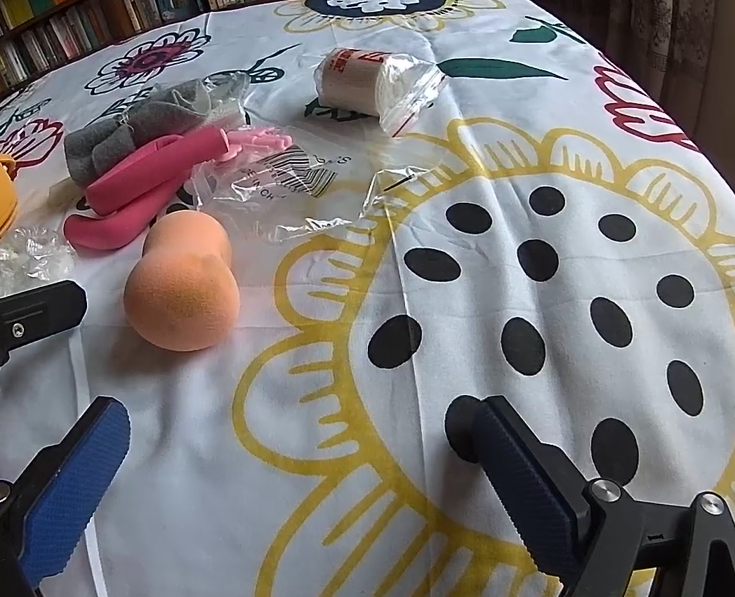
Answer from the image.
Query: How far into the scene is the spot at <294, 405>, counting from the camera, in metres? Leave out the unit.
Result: 0.129
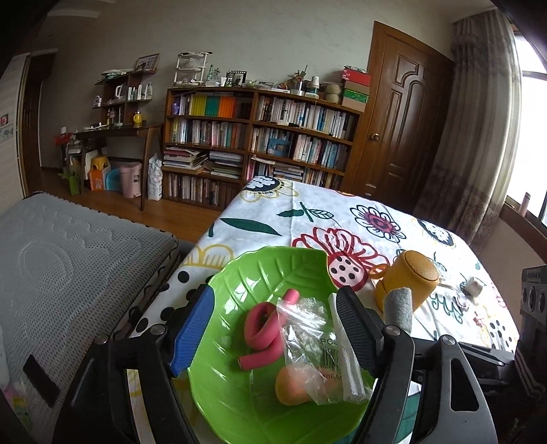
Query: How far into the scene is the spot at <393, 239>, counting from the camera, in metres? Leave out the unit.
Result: 0.423
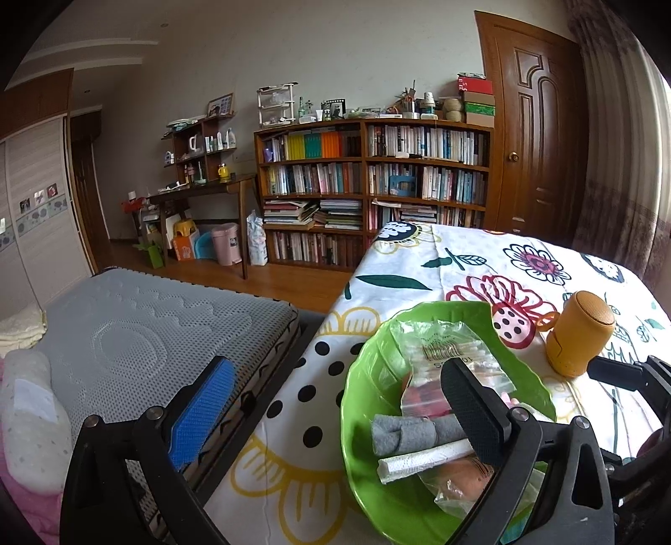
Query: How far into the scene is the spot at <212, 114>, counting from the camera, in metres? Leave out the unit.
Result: 1.691
